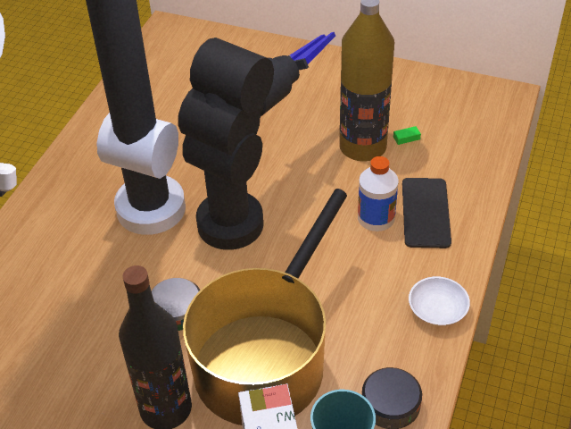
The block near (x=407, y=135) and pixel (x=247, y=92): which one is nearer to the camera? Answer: pixel (x=247, y=92)
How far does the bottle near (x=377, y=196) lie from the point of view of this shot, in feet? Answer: 4.8
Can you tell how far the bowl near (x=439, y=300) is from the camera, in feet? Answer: 4.7
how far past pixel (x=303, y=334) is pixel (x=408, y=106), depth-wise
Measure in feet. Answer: 1.2
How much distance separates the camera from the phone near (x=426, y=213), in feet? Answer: 5.1
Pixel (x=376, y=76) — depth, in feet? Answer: 5.0
